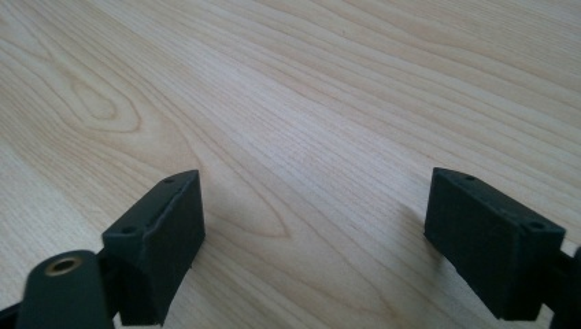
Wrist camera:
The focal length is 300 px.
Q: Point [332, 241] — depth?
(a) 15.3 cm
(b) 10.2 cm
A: (b) 10.2 cm
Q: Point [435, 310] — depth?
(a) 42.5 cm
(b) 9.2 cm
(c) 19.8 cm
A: (b) 9.2 cm
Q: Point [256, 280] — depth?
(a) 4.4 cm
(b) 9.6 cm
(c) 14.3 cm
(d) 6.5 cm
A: (b) 9.6 cm
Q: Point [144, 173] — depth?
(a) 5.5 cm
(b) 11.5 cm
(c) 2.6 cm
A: (b) 11.5 cm
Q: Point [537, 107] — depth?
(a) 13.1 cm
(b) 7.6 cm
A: (a) 13.1 cm
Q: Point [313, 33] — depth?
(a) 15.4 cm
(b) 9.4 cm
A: (a) 15.4 cm
